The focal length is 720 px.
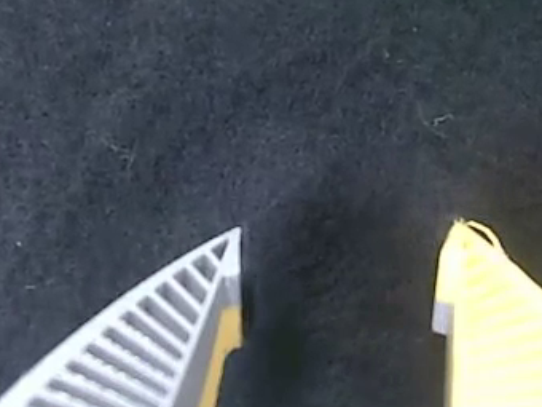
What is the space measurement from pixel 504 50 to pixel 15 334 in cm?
10.9

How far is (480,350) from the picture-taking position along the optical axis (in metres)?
0.095

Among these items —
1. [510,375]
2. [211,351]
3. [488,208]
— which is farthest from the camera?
[488,208]

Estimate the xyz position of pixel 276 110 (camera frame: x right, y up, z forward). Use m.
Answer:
(0.001, 0.018, 0.141)

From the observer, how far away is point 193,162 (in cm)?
14.1

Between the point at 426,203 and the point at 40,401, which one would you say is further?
the point at 426,203

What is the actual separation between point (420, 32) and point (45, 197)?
80mm

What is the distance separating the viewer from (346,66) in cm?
14.1

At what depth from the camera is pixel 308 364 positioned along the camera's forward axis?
0.457 ft

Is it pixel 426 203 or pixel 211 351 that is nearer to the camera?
pixel 211 351

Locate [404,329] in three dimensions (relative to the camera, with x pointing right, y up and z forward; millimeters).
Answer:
(25, -24, 139)

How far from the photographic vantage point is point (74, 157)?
0.142 metres

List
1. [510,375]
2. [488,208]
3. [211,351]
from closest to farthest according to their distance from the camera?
[510,375] < [211,351] < [488,208]

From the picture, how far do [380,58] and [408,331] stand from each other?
0.053 metres

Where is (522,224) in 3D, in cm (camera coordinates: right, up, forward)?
(4.9, -0.4, 13.9)

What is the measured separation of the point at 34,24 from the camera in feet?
0.471

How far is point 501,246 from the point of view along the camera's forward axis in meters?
0.139

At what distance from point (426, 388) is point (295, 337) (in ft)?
0.087

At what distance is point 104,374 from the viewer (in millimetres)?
99

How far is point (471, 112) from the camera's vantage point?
0.458 feet

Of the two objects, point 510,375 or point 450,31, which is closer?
point 510,375

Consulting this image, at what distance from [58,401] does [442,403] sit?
2.91 inches

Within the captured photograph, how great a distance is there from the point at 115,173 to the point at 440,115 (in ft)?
0.213
